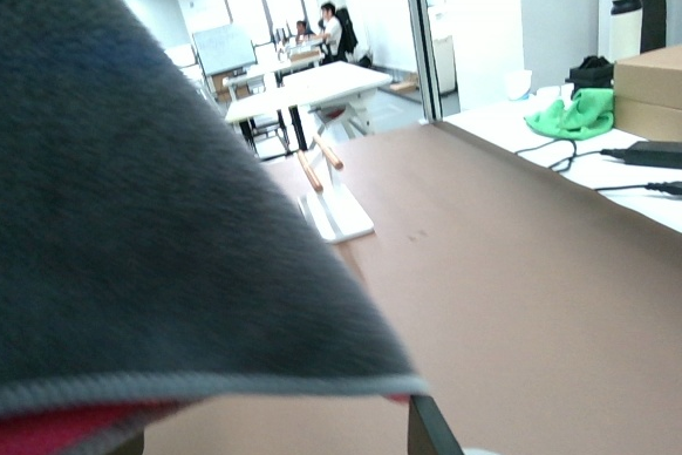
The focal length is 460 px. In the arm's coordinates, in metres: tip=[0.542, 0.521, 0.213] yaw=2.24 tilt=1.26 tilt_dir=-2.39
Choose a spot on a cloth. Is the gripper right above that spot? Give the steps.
Cloth: at (108, 191)
Spot straight below the gripper: (280, 404)
Offset right in the picture ≈ -0.018 m
Offset up in the picture ≈ -0.013 m (as if seen from straight overhead; perspective puts the point's pixel above the landing spot)
Picture right, in the arm's axes = (cos(yaw), sin(yaw)) = (cos(2.24), sin(2.24)) = (-0.620, 0.784)
Picture up, in the arm's axes = (-sin(yaw), cos(yaw)) = (-0.784, -0.620)
Move = offset right × picture right + offset up × picture up = -0.018 × (-0.620, 0.784) + (-0.013) × (-0.784, -0.620) = (0.021, -0.006) m
Target = tip + move = (0.542, 0.521) + (0.021, -0.006) = (0.563, 0.515) m
Length of the move = √(0.021² + (-0.006)²) = 0.022 m
Lined up (within 0.02 m)? 0.022 ≥ 0.02, so no
